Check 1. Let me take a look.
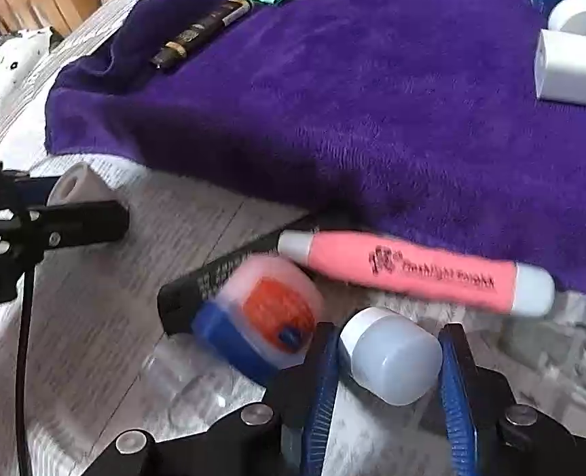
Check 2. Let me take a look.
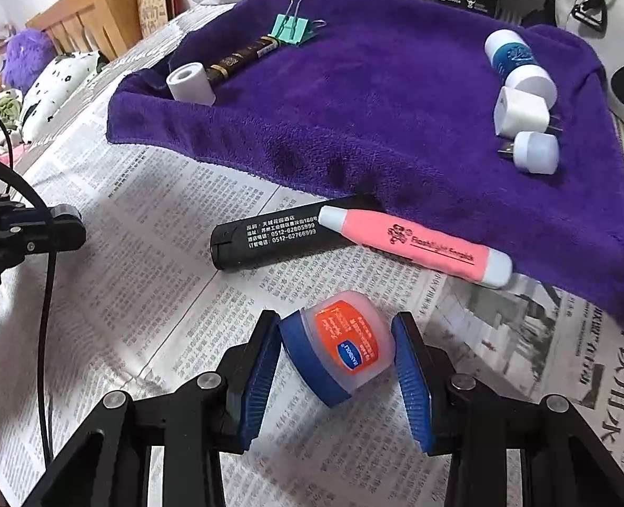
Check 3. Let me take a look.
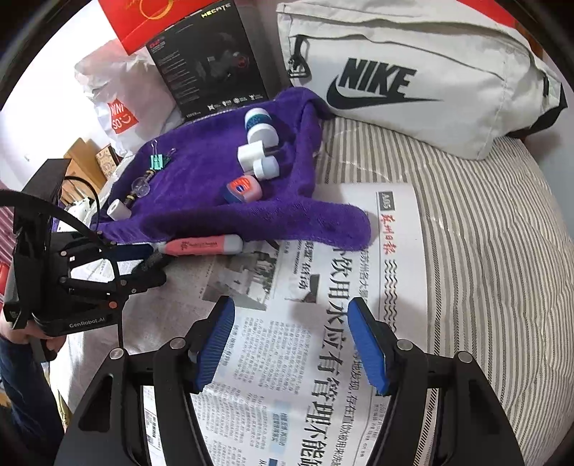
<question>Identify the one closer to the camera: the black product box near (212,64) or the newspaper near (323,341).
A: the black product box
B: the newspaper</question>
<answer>B</answer>
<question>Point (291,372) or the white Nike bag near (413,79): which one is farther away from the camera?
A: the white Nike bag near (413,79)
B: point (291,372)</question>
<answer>A</answer>
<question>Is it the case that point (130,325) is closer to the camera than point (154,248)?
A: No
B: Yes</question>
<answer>B</answer>
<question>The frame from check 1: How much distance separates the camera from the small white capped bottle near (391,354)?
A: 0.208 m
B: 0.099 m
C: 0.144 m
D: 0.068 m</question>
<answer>B</answer>
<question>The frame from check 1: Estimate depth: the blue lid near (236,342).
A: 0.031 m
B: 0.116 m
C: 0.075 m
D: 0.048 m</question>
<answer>B</answer>
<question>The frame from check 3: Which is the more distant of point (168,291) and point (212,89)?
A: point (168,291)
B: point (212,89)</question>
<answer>B</answer>
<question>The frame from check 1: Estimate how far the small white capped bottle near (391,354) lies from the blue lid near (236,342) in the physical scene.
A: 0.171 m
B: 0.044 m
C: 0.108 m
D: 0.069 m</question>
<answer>B</answer>
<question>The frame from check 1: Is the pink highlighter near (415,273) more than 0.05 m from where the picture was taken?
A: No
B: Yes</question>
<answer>B</answer>
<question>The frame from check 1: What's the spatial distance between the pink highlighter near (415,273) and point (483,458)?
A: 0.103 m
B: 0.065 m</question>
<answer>B</answer>
